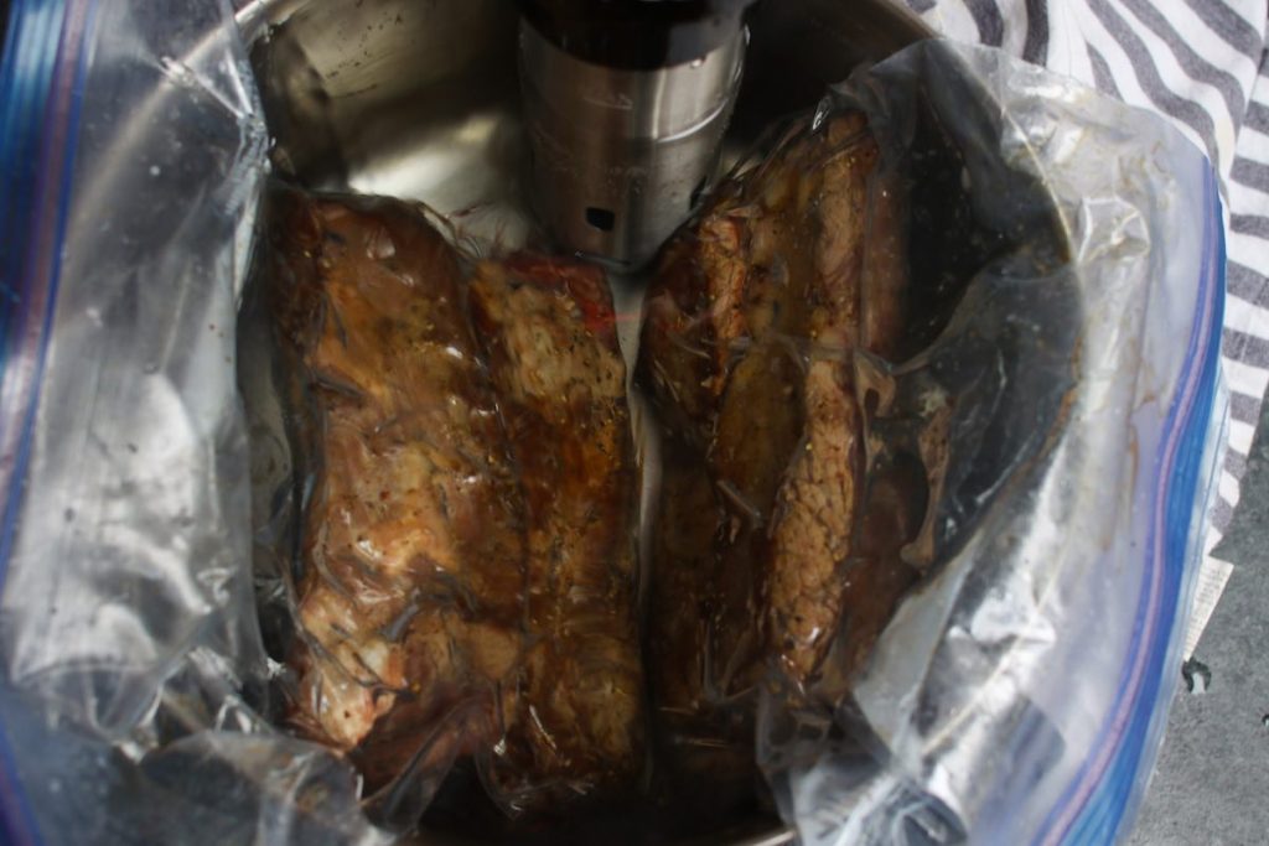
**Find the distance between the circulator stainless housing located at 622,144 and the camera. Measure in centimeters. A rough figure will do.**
44

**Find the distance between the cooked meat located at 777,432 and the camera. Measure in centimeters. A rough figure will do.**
42

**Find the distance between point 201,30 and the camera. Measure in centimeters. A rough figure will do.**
39

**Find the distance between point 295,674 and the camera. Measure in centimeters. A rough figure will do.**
38

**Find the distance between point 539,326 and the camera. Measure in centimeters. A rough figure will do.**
44

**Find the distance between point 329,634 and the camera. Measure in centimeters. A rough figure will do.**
39

